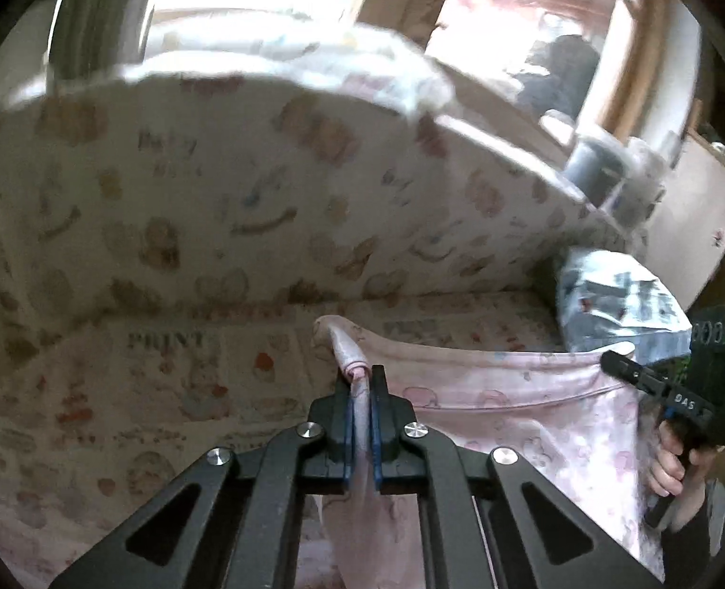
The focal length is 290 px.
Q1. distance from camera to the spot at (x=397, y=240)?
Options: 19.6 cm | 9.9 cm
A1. 19.6 cm

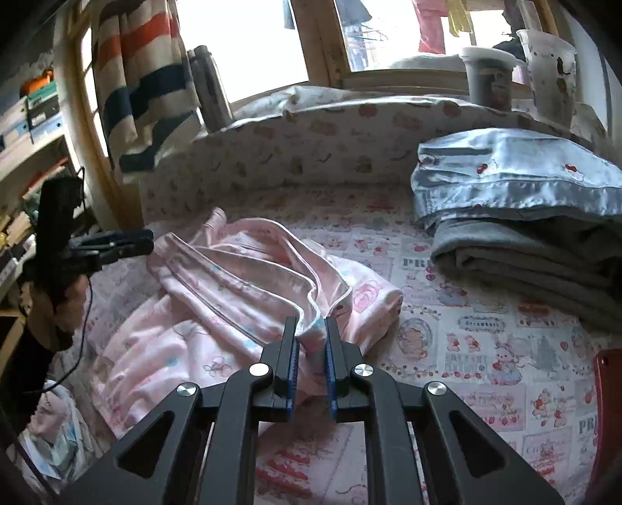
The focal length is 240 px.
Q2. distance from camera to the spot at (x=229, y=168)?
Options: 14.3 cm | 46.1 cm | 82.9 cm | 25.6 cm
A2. 46.1 cm

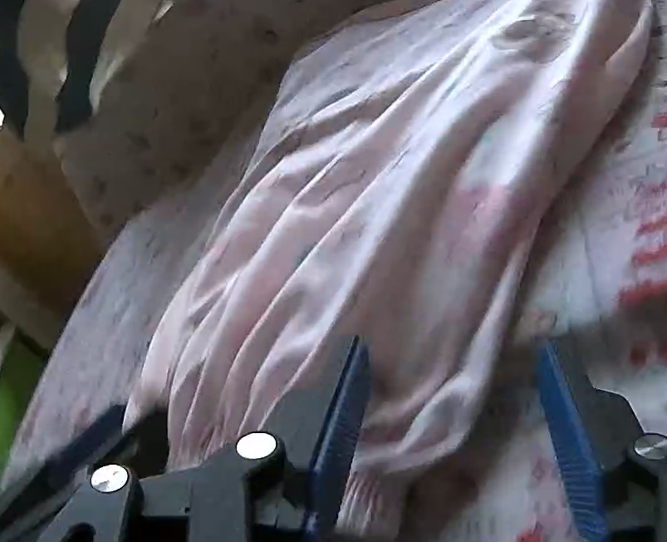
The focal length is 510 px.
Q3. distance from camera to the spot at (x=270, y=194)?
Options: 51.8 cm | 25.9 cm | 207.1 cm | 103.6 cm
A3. 25.9 cm

